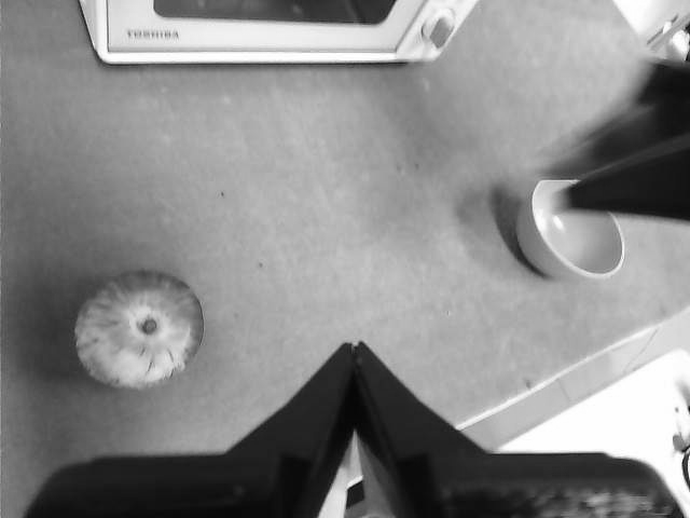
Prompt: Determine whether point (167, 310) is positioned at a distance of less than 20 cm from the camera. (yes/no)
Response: No.

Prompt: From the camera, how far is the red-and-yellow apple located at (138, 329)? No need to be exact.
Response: Its depth is about 29 cm.

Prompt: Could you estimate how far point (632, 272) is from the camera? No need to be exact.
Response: Maybe 60 cm.

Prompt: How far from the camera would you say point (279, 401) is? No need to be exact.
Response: Close to 37 cm.

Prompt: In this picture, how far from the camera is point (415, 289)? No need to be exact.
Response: It's about 46 cm away.

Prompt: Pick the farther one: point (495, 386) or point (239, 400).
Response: Point (495, 386) is further.

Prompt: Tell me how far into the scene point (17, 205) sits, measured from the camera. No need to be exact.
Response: That's 35 cm.

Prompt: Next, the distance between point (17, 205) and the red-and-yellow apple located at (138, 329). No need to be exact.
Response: Somewhere around 15 cm.

